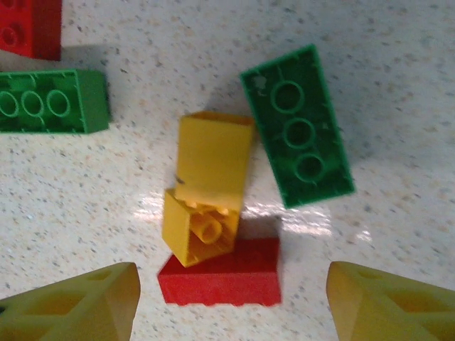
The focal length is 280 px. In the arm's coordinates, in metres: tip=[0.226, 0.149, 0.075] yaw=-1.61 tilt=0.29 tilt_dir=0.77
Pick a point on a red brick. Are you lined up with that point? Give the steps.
Red brick: at (222, 278)
Where the gripper would land: (256, 205)
Error right in the image ~ -0.013 m
Error up in the image ~ -0.029 m
Image right, in the arm's axes = (cos(yaw), sin(yaw)) = (cos(-1.61), sin(-1.61)) = (-0.039, -0.999)
Image up, in the arm's axes = (-sin(yaw), cos(yaw)) = (0.999, -0.039)
Move = error right * image right + error up * image up = -0.013 * (-0.039, -0.999) + (-0.029) * (0.999, -0.039) = (-0.028, 0.014) m
New position = tip + move = (0.226, 0.149) + (-0.028, 0.014) = (0.198, 0.163) m
Distance to move = sqrt((-0.028)**2 + 0.014**2) = 0.031 m
Lined up (within 0.02 m)? 0.031 >= 0.02, so no
